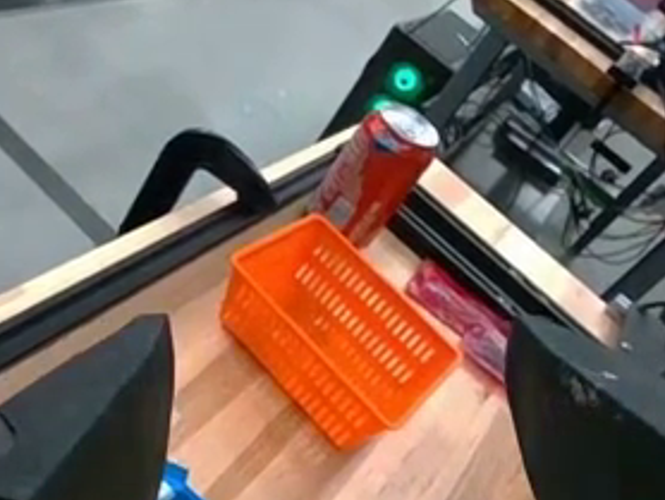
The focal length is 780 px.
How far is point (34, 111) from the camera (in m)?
2.01
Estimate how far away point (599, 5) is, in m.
1.83
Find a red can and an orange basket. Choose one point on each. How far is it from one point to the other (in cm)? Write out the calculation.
Red can: pixel (381, 163), depth ~ 61.4 cm
Orange basket: pixel (376, 338), depth ~ 58.0 cm
Offset across the image ~ 13.3 cm
Depth offset = 61.4 - 58.0 = 3.4 cm
Total distance = sqrt(offset across the image**2 + depth offset**2) = sqrt(13.3**2 + 3.4**2) = 13.7 cm
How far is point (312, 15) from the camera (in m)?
3.35
